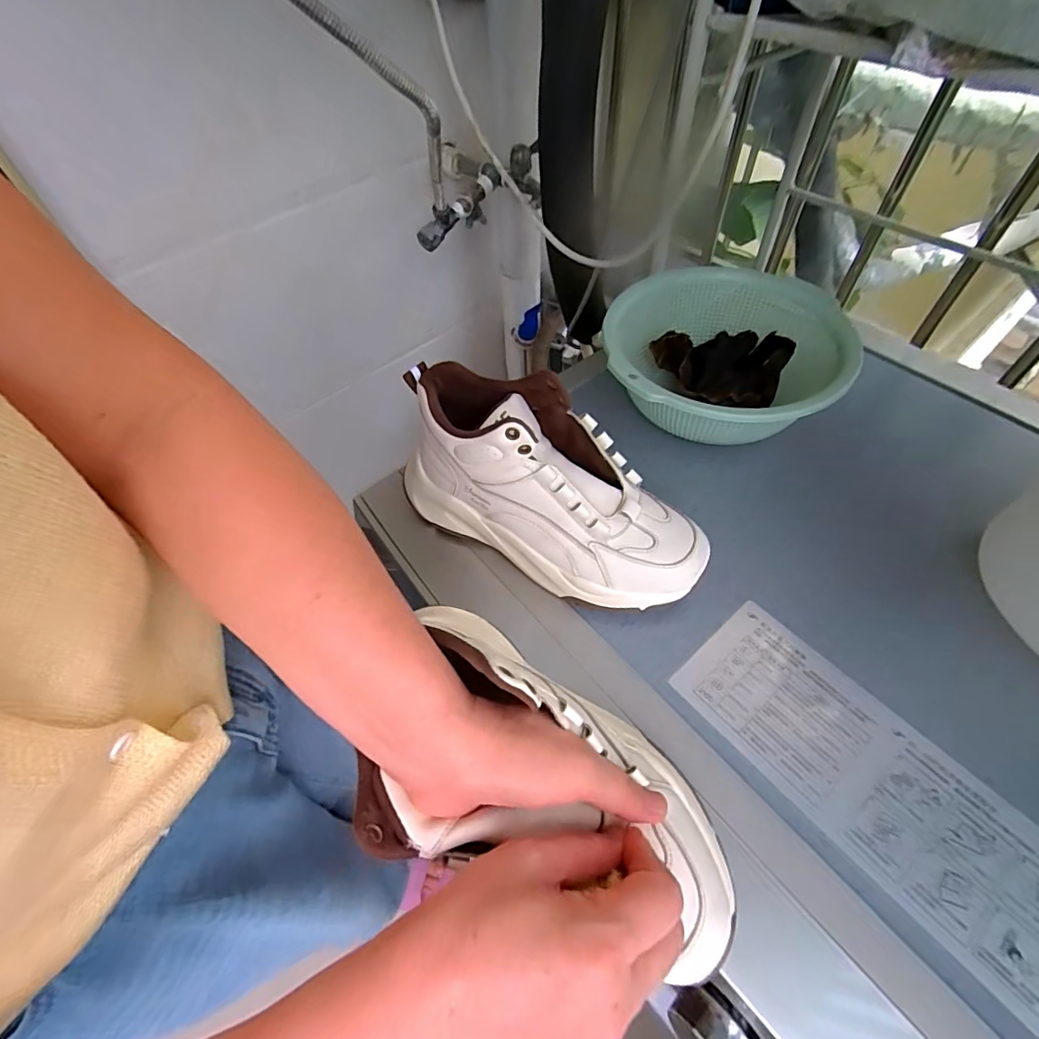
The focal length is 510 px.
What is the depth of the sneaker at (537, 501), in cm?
40.1
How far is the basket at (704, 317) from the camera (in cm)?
50.0
